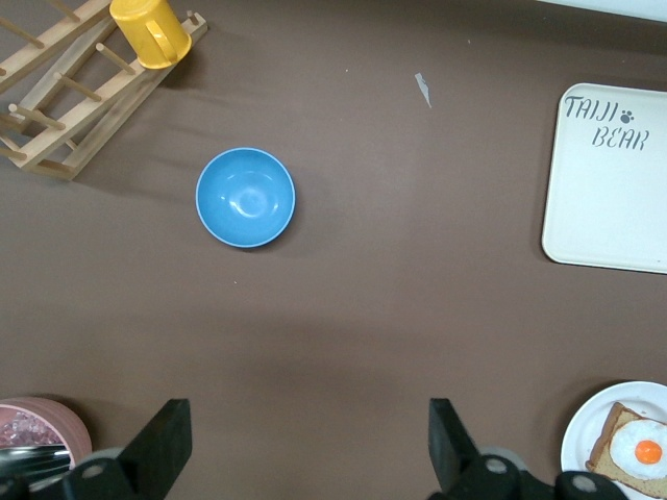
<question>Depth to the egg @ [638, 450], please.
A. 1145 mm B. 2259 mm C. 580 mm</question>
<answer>C</answer>
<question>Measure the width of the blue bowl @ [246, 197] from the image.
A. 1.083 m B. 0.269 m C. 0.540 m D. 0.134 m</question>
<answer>D</answer>
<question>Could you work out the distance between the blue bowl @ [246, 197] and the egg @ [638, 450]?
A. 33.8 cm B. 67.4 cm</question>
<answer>B</answer>
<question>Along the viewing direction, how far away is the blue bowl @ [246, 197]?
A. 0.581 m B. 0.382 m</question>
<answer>A</answer>
